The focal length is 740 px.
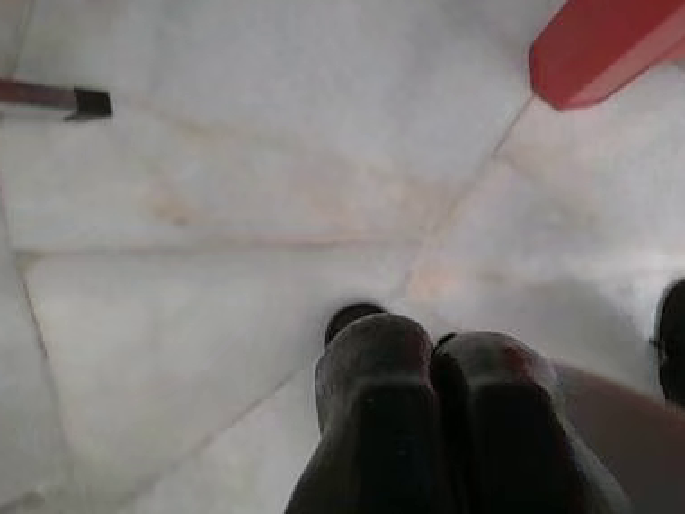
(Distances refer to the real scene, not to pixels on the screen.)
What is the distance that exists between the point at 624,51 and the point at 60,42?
1.522 feet

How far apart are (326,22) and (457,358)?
0.596 metres

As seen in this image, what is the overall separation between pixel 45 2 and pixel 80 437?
377 mm

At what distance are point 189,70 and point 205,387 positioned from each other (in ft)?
0.897

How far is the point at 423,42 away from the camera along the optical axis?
647 millimetres

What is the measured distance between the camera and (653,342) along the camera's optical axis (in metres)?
0.644

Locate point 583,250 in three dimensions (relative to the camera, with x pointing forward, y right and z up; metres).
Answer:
(0.645, 0.216, 0.005)

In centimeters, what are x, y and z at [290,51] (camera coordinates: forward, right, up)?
(63.7, -4.4, 17.6)

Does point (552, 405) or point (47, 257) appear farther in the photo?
point (47, 257)

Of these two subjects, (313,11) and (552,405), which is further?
(313,11)

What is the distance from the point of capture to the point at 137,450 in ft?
2.055

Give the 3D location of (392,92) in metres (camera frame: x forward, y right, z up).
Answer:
(0.636, 0.044, 0.141)

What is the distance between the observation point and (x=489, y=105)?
2.121ft

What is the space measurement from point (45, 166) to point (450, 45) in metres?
0.367

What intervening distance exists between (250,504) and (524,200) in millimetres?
357

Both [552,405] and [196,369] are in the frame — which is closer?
[552,405]

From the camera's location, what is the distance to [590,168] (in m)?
0.646

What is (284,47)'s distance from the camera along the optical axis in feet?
2.089

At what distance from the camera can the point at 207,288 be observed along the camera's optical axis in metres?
0.631

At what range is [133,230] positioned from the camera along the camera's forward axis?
25.01 inches

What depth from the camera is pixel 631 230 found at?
0.645 m
